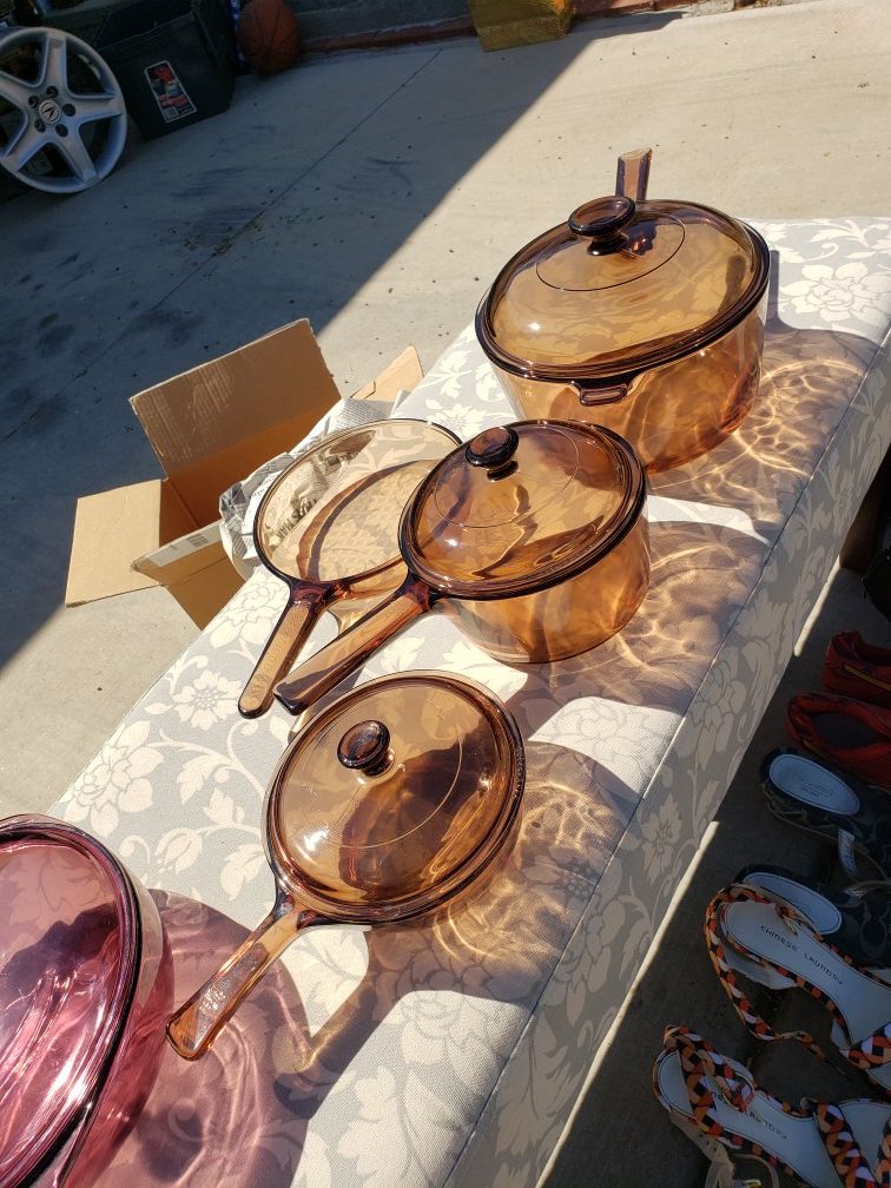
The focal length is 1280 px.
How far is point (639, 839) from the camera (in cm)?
87.8
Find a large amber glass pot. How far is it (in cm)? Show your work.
Location: (510, 549)
Opposite edges: (276, 695), (642, 470)
Size in the image = sqrt((642 - 276)^2 + (695 - 470)^2) = 430 px
Real size ≈ 29.4 cm
Depth = focal length * real size / size in the image = 1280 * 29.4 / 430 = 87.5 cm
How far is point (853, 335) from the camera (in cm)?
110.3
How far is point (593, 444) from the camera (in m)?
0.899
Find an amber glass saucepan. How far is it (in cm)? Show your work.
Location: (375, 822)
Opposite edges: (171, 1042), (488, 697)
Size in the image = sqrt((488 - 171)^2 + (1042 - 697)^2) = 469 px
Real size ≈ 30.0 cm
Depth = focal length * real size / size in the image = 1280 * 30.0 / 469 = 81.9 cm
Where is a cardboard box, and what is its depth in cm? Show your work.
Location: (204, 466)
Opposite edges: (77, 605), (315, 341)
Size in the image = sqrt((315 - 77)^2 + (605 - 341)^2) = 355 px
Real size ≈ 45.1 cm
Depth = focal length * real size / size in the image = 1280 * 45.1 / 355 = 162.6 cm
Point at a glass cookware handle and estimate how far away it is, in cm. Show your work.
Location: (237, 979)
Opposite edges: (176, 1049), (301, 905)
Size in the image = sqrt((301 - 176)^2 + (1049 - 905)^2) = 191 px
Real size ≈ 11.4 cm
Depth = focal length * real size / size in the image = 1280 * 11.4 / 191 = 76.4 cm
